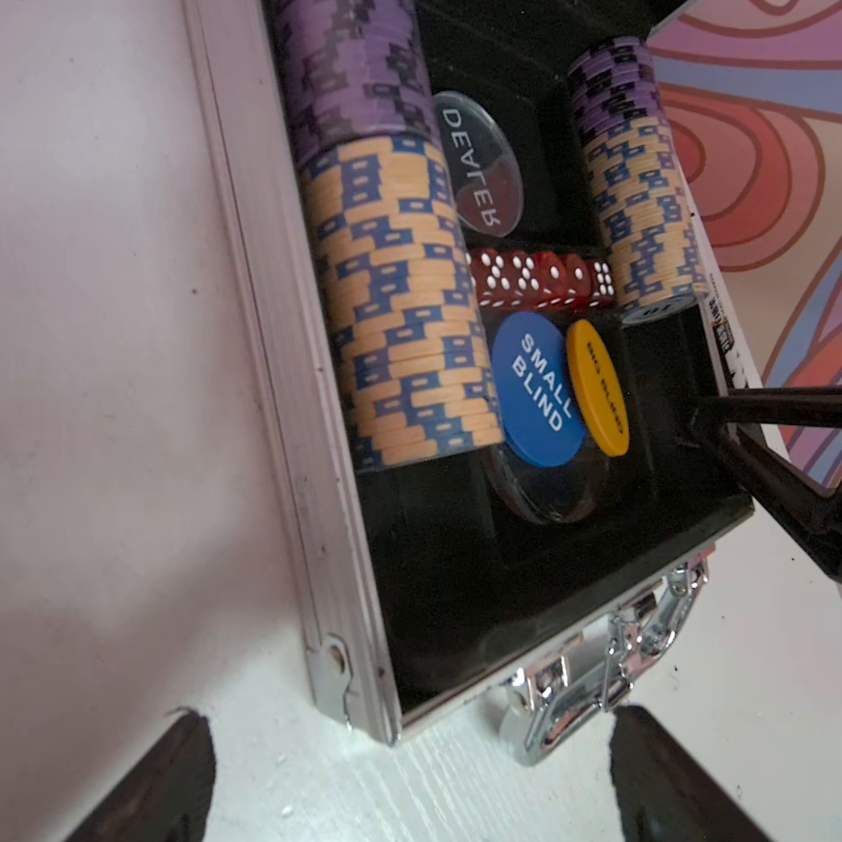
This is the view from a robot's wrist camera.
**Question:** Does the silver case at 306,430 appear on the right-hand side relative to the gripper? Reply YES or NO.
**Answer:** NO.

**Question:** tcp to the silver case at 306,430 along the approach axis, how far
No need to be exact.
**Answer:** 4 cm.

